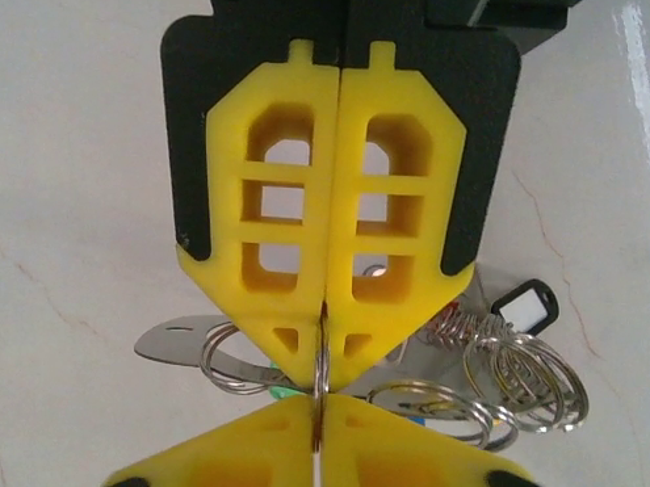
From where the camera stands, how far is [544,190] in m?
0.254

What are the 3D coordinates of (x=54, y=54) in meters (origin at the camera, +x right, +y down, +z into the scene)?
(-0.184, -0.128, 0.340)

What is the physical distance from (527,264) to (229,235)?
204 millimetres

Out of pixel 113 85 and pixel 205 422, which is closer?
pixel 205 422

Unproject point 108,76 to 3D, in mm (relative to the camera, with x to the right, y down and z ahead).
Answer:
(-141, -108, 326)

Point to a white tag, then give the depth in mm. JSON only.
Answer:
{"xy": [525, 305], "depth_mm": 248}

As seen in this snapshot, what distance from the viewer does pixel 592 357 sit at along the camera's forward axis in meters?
0.244

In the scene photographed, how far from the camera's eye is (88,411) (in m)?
0.313

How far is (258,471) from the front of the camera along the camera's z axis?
7.2cm

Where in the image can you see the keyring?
(318, 376)

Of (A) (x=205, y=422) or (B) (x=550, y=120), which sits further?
(A) (x=205, y=422)

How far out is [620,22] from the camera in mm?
249

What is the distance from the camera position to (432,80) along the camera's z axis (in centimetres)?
7.5

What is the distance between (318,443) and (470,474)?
24mm

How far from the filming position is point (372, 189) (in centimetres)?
8.2

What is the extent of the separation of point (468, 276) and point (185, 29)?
6.0 cm

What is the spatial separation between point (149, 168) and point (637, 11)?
0.275 meters

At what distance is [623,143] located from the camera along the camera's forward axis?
246 mm

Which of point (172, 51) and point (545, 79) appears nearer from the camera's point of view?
point (172, 51)
